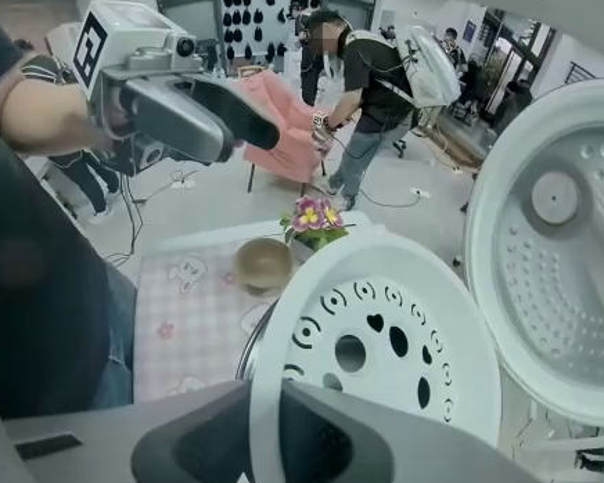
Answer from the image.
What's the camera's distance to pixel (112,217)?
1.57 meters
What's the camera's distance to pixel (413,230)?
1.76 meters
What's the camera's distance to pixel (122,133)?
0.14 meters
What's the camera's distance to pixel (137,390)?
0.25 meters
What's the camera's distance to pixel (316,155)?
1.50 meters
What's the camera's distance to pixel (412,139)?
2.99 meters
